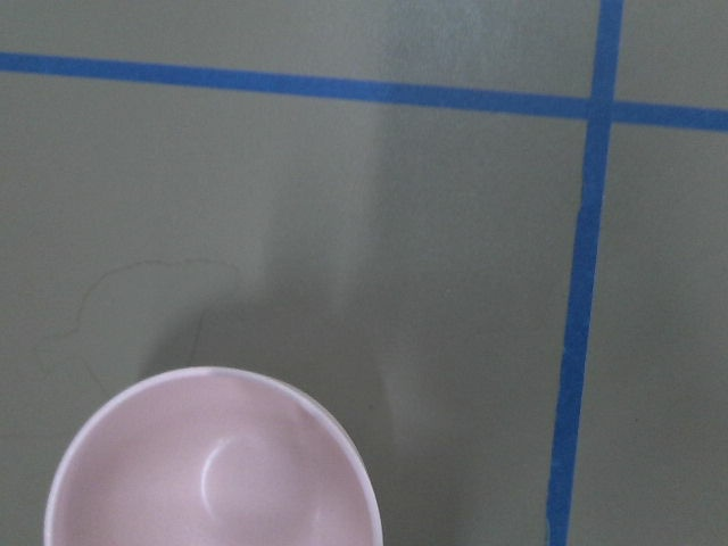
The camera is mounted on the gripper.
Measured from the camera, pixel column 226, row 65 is 10 inches away.
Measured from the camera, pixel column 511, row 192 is 9 inches away.
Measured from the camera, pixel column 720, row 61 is 9 inches away.
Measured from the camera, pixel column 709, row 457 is 9 inches away.
